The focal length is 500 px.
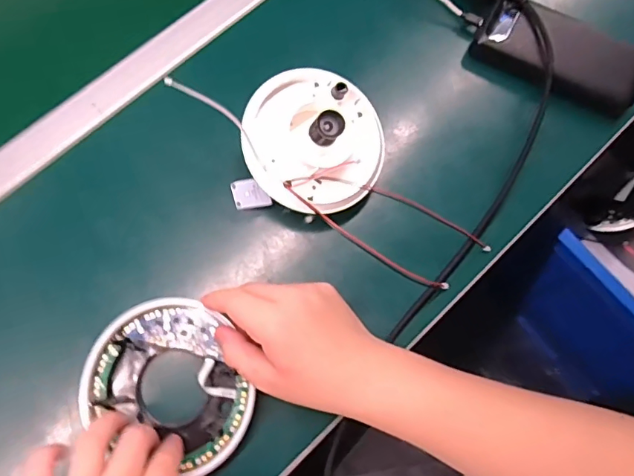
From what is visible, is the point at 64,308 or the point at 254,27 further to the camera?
the point at 254,27

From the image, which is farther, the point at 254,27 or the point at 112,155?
the point at 254,27

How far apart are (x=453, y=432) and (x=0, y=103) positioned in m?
0.794

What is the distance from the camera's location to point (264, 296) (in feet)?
1.225

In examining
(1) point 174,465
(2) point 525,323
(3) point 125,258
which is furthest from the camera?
(2) point 525,323

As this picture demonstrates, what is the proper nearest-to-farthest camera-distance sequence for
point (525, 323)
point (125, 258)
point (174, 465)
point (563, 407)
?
point (174, 465) < point (563, 407) < point (125, 258) < point (525, 323)

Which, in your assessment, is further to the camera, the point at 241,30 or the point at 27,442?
the point at 241,30

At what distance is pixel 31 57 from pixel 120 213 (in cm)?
45.1

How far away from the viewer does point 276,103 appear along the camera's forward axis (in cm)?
42.0

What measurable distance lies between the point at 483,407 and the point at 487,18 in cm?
35.8

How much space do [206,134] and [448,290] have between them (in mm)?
258

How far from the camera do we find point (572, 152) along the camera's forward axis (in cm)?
47.4

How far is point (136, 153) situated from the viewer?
0.457 meters

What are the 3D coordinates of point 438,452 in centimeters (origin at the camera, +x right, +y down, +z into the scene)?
(8.8, 15.7, 38.4)

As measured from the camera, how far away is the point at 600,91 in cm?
46.4

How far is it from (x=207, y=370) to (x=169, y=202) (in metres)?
0.153

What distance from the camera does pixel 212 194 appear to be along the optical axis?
0.446 meters

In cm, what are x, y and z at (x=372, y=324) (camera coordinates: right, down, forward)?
(4.5, 7.2, 42.9)

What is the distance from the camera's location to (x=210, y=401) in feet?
1.326

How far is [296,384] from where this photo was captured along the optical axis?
364mm

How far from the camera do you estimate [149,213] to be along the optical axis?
443 millimetres

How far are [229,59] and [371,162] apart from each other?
19.4 centimetres

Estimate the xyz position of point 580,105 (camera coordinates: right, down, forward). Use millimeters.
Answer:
(243, -124, 469)
